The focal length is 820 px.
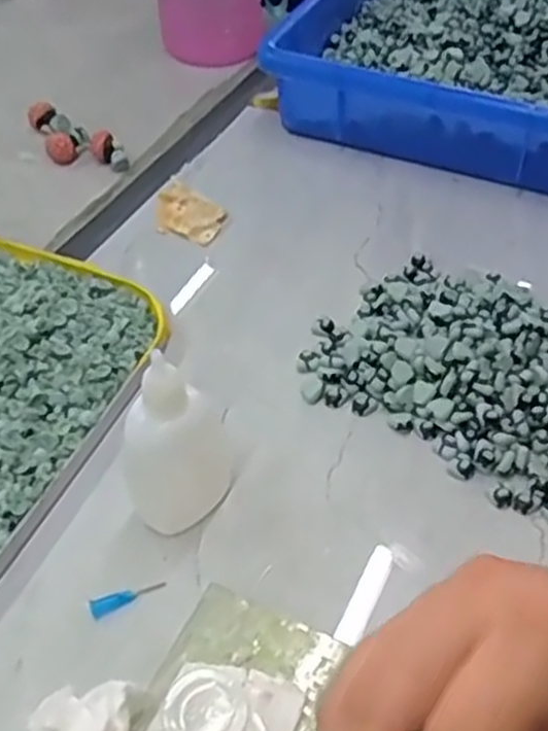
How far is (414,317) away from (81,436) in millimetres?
177

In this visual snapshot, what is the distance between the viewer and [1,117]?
0.603 m

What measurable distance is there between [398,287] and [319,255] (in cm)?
5.6

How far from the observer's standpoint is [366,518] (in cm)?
36.4

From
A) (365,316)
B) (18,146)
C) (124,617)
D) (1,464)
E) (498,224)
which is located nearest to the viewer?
(124,617)

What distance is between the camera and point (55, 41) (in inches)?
26.82

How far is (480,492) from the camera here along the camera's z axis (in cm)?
36.6

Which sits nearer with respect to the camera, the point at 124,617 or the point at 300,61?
the point at 124,617

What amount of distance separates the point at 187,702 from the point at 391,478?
14.8 centimetres

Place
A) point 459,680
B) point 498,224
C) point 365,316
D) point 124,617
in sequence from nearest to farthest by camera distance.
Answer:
point 459,680
point 124,617
point 365,316
point 498,224

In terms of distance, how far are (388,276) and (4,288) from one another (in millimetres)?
211

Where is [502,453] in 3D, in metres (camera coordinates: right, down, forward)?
(0.105, 0.041, 0.372)

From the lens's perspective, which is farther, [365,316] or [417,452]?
[365,316]

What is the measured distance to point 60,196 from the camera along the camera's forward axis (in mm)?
536

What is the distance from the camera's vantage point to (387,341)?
41.7cm

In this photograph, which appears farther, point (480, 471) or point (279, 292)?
point (279, 292)

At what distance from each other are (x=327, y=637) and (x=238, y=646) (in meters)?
0.034

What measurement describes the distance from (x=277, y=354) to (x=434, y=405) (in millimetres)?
89

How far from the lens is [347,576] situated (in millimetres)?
341

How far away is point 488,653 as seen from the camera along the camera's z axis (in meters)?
0.191

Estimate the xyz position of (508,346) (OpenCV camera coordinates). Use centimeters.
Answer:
(11.8, -1.0, 40.8)

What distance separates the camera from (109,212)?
525 millimetres

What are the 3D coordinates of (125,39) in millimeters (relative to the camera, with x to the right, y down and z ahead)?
(-121, -267, 679)
